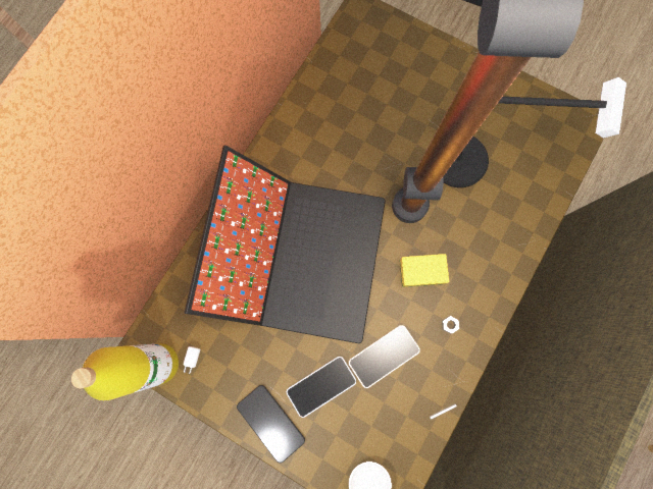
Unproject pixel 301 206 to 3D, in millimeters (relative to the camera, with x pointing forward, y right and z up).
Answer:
(1055, -57, 88)

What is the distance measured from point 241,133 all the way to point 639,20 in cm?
201.2

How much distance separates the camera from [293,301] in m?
1.01

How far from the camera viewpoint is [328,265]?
1.03 meters

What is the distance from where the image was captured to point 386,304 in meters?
1.02

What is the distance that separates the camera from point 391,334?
3.282 feet

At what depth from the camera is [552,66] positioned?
2.09 metres

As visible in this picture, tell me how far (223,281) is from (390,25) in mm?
757

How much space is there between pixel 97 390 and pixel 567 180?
1055 millimetres

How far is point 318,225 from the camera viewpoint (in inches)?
41.16

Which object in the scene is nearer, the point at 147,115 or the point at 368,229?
the point at 147,115

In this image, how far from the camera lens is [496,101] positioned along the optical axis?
1.680ft

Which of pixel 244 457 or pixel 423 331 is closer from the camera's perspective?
pixel 423 331

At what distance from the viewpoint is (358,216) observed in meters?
1.05

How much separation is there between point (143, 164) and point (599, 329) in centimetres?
105.7

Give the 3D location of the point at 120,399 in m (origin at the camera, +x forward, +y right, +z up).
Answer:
(1.865, -0.835, -0.632)

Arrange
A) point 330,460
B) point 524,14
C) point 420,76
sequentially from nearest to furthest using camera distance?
point 524,14
point 330,460
point 420,76
